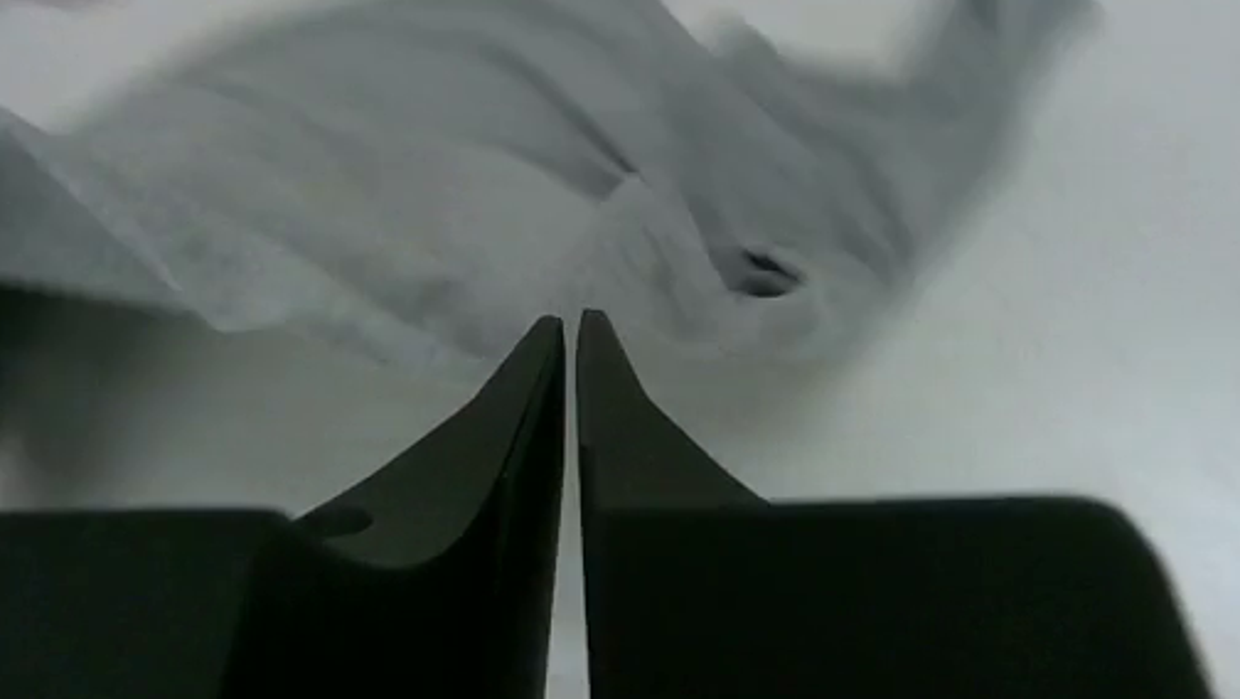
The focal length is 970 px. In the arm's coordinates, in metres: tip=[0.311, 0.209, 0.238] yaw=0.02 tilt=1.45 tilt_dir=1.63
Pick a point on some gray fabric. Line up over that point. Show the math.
Gray fabric: at (434, 163)
Where the gripper would land: (814, 586)
Error right in the picture ≈ -0.127 m
Error up in the picture ≈ 0.170 m
Picture right, in the arm's axes = (cos(yaw), sin(yaw)) = (cos(0.02), sin(0.02)) = (1.000, 0.020)
Picture up, in the arm's axes = (-sin(yaw), cos(yaw)) = (-0.020, 1.000)
Move = error right * picture right + error up * picture up = -0.127 * (1.000, 0.020) + 0.170 * (-0.020, 1.000) = (-0.130, 0.167) m
New position = tip + move = (0.311, 0.209) + (-0.130, 0.167) = (0.181, 0.376) m
Distance to move = sqrt((-0.130)^2 + 0.167^2) = 0.212 m
Lined up before the move (within 0.02 m)? 0.212 >= 0.02, so no
